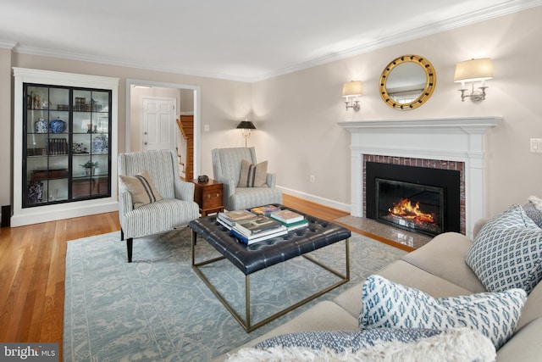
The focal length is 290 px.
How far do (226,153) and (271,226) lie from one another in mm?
2083

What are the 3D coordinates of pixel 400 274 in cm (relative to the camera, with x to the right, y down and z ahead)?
(69, 50, 153)

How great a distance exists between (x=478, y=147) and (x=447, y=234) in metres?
1.34

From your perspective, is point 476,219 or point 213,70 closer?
point 476,219

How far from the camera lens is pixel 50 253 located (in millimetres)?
2859

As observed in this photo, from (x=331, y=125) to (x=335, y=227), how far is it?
2.53 metres

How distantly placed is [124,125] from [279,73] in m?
2.82

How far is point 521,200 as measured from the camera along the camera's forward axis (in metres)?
2.71

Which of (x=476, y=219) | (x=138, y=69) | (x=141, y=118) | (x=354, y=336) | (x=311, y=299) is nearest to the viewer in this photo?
(x=354, y=336)

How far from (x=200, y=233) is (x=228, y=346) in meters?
0.88

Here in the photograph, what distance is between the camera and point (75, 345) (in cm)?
161

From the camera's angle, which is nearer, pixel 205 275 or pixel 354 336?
pixel 354 336

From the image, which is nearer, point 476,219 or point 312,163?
point 476,219

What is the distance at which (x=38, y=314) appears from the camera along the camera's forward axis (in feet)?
6.22

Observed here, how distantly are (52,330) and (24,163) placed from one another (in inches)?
118

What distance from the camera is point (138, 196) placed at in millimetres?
2775

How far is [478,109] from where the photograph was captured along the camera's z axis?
113 inches

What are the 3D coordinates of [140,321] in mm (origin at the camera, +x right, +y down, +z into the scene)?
(-826, 888, 1813)

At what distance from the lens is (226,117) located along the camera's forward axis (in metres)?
5.81

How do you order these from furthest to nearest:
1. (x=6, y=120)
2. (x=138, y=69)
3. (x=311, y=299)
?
(x=138, y=69) > (x=6, y=120) > (x=311, y=299)

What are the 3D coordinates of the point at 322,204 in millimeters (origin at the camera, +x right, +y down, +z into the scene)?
(843, 390, 4723)

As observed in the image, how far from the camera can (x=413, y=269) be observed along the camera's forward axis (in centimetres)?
160

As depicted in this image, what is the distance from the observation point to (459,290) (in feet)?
4.50
